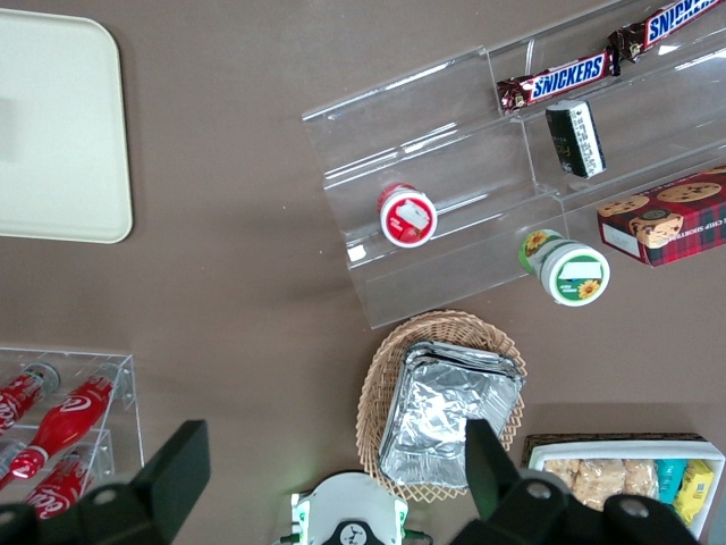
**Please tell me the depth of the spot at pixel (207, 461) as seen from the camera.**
The spot at pixel (207, 461) lies at roughly 144mm from the camera.

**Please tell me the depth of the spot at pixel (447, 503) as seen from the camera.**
The spot at pixel (447, 503) lies at roughly 723mm from the camera.

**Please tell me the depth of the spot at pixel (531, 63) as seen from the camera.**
The spot at pixel (531, 63) lies at roughly 530mm from the camera.

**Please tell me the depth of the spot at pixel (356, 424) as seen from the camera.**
The spot at pixel (356, 424) lies at roughly 656mm from the camera.

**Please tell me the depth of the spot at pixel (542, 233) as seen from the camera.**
The spot at pixel (542, 233) lies at roughly 438mm from the camera.

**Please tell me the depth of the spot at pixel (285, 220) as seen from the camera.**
The spot at pixel (285, 220) lies at roughly 576mm from the camera.

